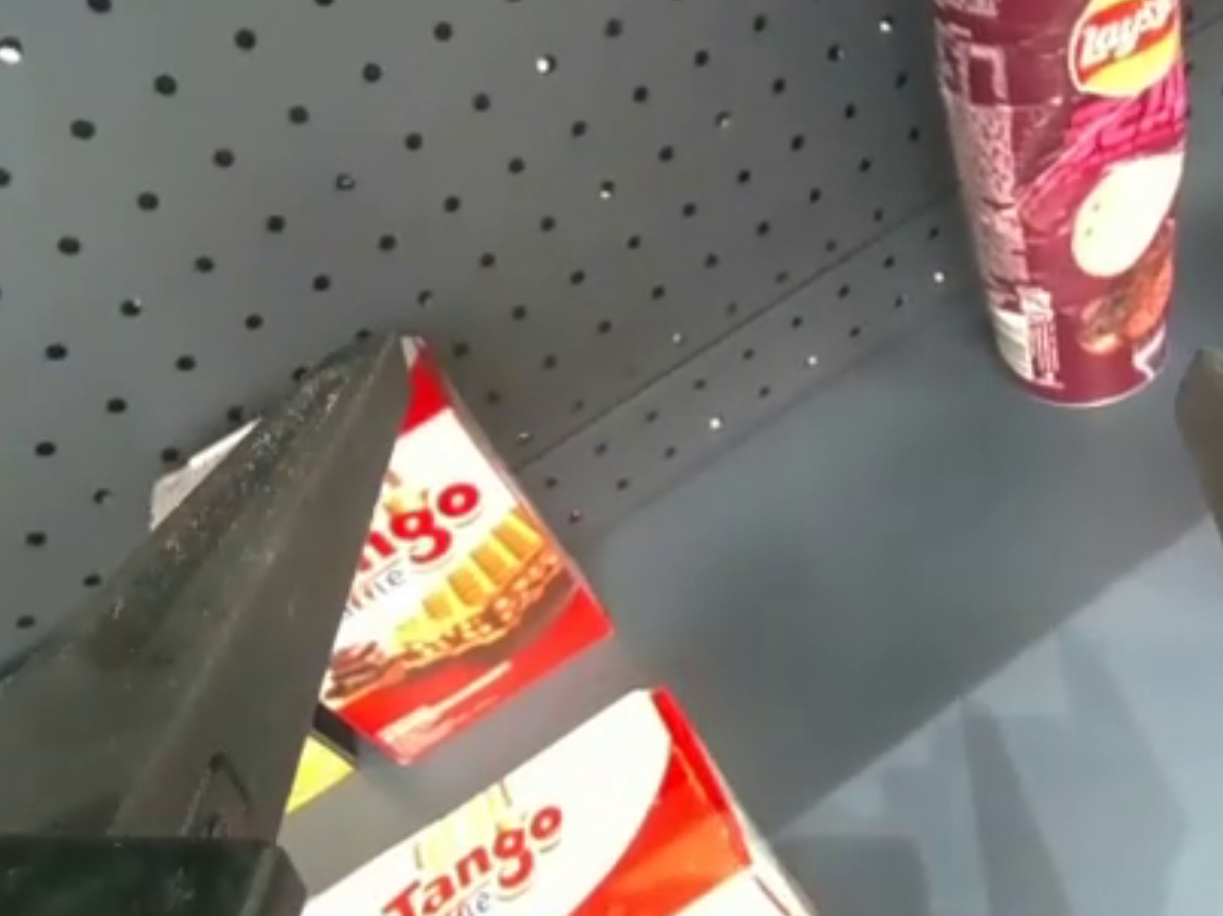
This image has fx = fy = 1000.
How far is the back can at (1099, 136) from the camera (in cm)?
32.5
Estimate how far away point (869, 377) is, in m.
0.445
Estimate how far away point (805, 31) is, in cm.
35.6
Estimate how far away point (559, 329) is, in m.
0.371
